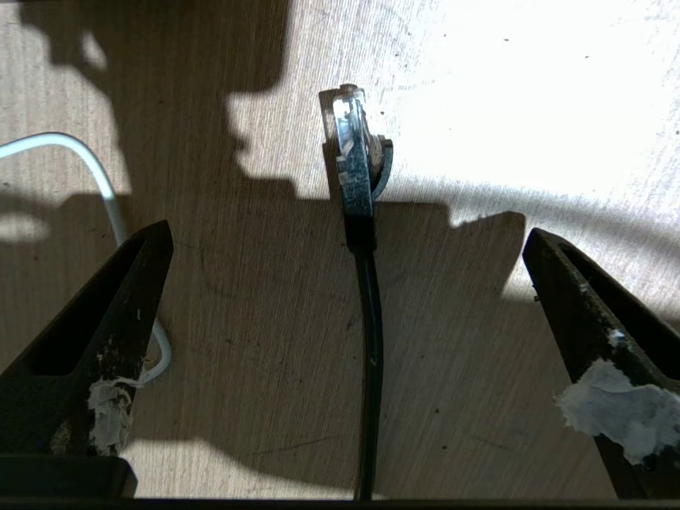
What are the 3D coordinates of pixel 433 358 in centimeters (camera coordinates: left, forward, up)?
(-3.3, 16.6, -3.7)

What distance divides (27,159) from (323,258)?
98mm

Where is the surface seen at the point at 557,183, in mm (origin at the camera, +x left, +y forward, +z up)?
(-65, 142, 22)

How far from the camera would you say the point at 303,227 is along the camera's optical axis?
14.6 cm

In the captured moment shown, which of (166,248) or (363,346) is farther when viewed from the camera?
(363,346)

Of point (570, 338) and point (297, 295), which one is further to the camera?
point (297, 295)

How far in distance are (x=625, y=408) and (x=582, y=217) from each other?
7.6 centimetres

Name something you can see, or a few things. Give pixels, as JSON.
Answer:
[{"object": "ethernet cable", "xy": [361, 212]}]

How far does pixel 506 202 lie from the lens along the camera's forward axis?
0.474 feet

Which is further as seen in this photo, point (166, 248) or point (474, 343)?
point (474, 343)

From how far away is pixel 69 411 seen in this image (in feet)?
0.222

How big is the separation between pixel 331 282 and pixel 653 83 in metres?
0.108

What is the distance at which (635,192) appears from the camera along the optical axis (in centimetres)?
14.4

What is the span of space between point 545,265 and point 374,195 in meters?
0.050

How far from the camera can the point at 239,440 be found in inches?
7.15

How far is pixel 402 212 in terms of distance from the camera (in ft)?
0.477

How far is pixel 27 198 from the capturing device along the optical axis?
0.140 metres

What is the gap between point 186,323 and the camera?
0.523 feet
